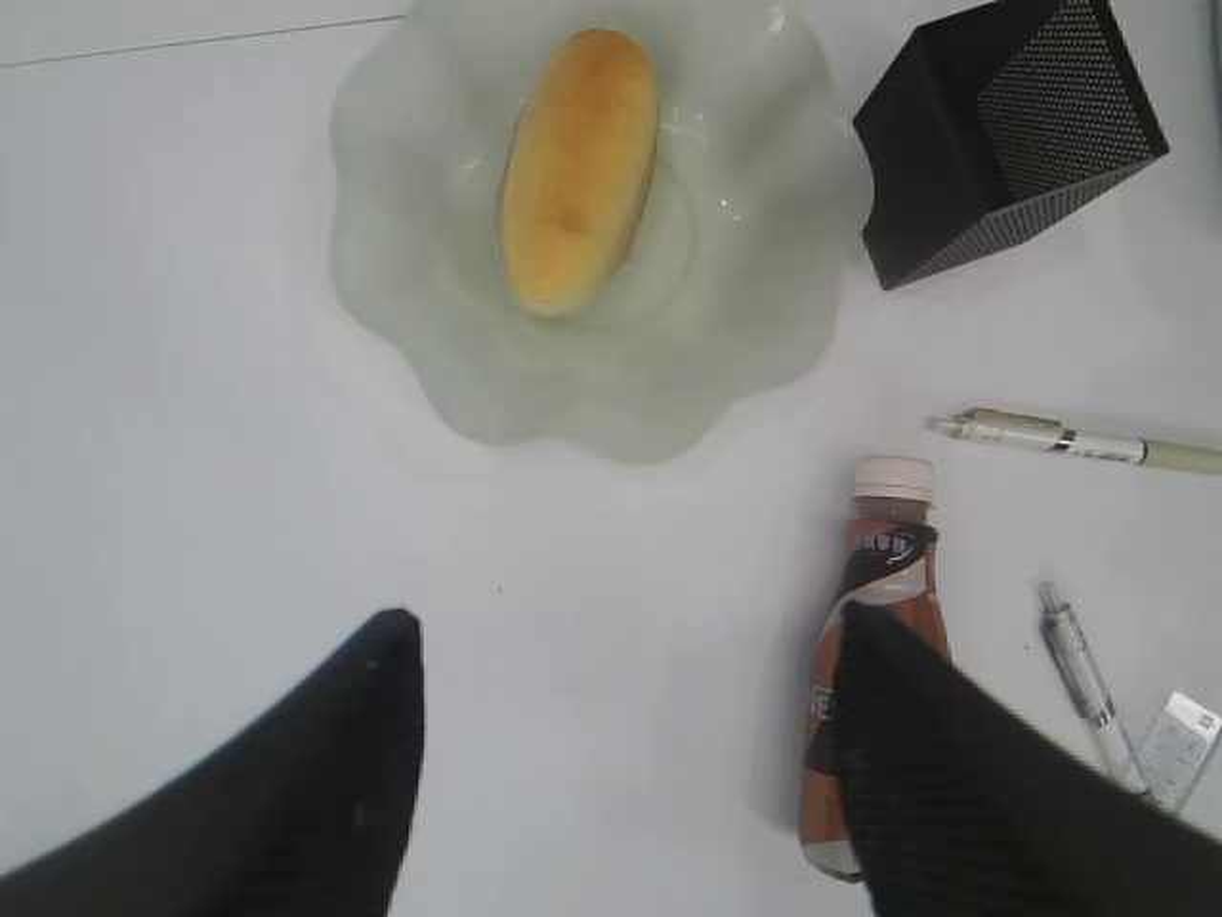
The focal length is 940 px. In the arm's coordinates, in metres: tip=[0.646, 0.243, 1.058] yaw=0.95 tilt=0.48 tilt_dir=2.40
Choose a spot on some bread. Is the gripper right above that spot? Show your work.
Bread: at (575, 190)
Going straight down, the gripper lands at: (576, 574)
Error right in the image ≈ -0.005 m
Error up in the image ≈ 0.149 m
Image right, in the arm's axes = (cos(yaw), sin(yaw)) = (cos(0.95), sin(0.95)) = (0.582, 0.813)
Image up, in the arm's axes = (-sin(yaw), cos(yaw)) = (-0.813, 0.582)
Move = error right × image right + error up × image up = -0.005 × (0.582, 0.813) + 0.149 × (-0.813, 0.582) = (-0.124, 0.083) m
Target = tip + move = (0.646, 0.243) + (-0.124, 0.083) = (0.522, 0.326) m
Distance to move = √((-0.124)² + 0.083²) = 0.149 m
Lined up (within 0.02 m)? 0.149 ≥ 0.02, so no
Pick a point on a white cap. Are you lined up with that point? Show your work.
White cap: at (884, 476)
Going straight down, the gripper lands at: (576, 574)
Error right in the image ≈ 0.124 m
Error up in the image ≈ 0.042 m
Image right, in the arm's axes = (cos(yaw), sin(yaw)) = (cos(0.95), sin(0.95)) = (0.582, 0.813)
Image up, in the arm's axes = (-sin(yaw), cos(yaw)) = (-0.813, 0.582)
Move = error right × image right + error up × image up = 0.124 × (0.582, 0.813) + 0.042 × (-0.813, 0.582) = (0.038, 0.125) m
Target = tip + move = (0.646, 0.243) + (0.038, 0.125) = (0.684, 0.368) m
Distance to move = √(0.038² + 0.125²) = 0.131 m
Lined up (within 0.02 m)? 0.131 ≥ 0.02, so no
